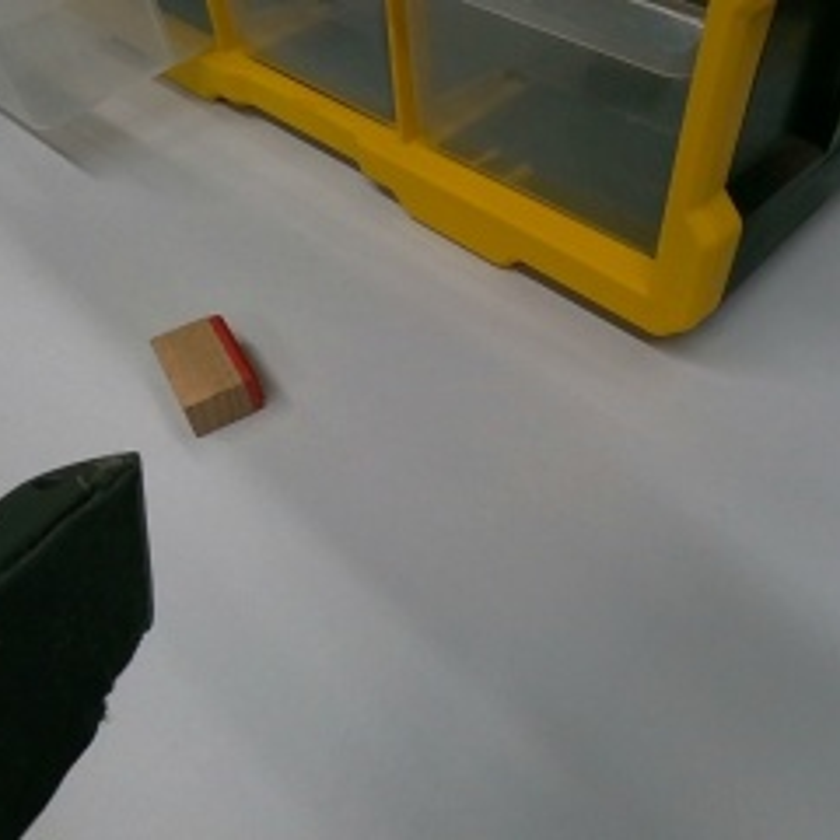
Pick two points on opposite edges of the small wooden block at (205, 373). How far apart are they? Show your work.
Real size ≈ 2.3 cm
Edges: (173, 390), (242, 355)
Apparent size = √((242 − 173)² + (390 − 355)²) = 77 px
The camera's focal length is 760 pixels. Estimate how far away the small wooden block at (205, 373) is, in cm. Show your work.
Depth = focal length × real size / apparent size = 760 × 2.3 / 77 = 22.7 cm
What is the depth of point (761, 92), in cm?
20.3
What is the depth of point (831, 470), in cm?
21.7
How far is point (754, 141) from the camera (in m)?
0.215
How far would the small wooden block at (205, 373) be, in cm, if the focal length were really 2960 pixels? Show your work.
Depth = focal length × real size / apparent size = 2960 × 2.3 / 77 = 88.4 cm
